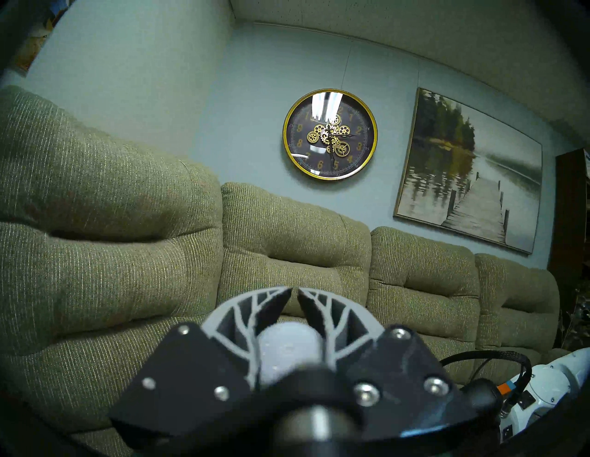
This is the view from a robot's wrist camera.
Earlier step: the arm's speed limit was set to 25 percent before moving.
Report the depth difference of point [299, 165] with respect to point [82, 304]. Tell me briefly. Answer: About 106cm.
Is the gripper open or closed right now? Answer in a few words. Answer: Nearly closed, tips almost touching
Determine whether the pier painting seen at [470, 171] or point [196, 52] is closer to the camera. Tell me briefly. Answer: Point [196, 52], it seems.
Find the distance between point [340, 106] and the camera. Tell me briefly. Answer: 140cm or so.
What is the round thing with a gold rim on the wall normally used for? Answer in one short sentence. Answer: It is used for telling the time.
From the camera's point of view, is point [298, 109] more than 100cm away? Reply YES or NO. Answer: YES
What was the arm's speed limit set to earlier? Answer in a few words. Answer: 25 percent
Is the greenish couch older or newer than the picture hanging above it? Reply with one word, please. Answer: Unknown
